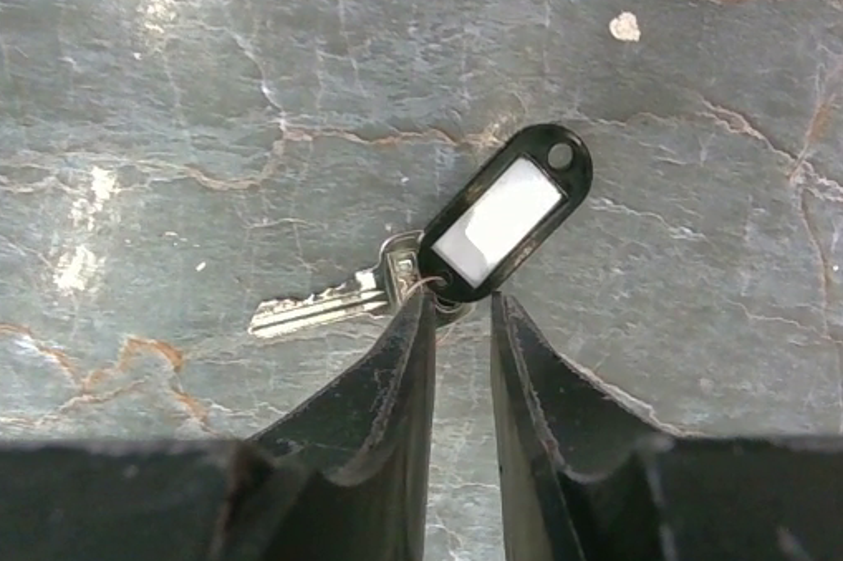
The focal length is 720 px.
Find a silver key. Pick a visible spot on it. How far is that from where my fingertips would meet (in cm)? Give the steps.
Where the fingertips would meet: at (462, 312), depth: about 14.9 cm
Silver key: at (375, 292), depth: about 16.9 cm
Forward = object depth - fingertip depth = 16.9 - 14.9 = 2.0 cm
Right of the fingertips: about -2.1 cm
Down from the fingertips: about -0.2 cm
Total distance = sqrt(forward^2 + right^2 + down^2) = sqrt(2.0^2 + (-2.1)^2 + (-0.2)^2) = 2.9 cm
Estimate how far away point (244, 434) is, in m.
0.17
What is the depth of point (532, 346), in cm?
11.4
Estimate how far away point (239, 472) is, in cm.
3.5
